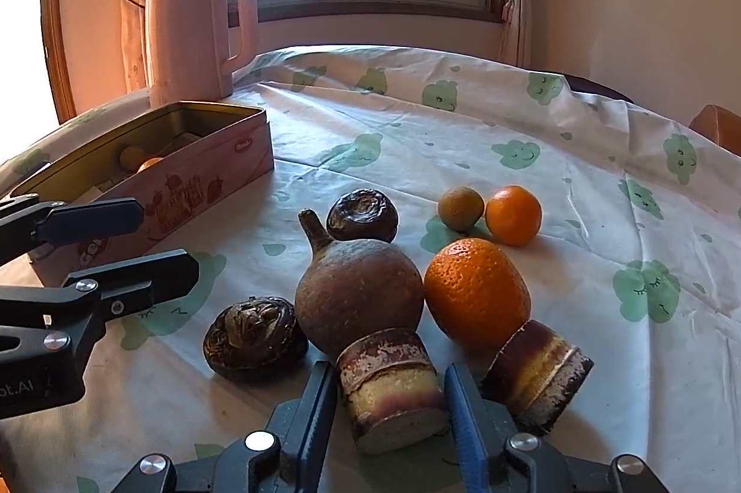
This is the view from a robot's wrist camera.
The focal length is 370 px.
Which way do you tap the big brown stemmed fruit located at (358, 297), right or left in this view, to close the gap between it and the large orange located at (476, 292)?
right
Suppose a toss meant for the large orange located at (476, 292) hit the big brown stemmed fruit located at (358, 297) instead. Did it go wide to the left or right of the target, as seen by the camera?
left
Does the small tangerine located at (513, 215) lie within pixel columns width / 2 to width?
yes
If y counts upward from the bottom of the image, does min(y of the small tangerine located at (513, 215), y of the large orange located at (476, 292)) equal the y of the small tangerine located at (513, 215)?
no
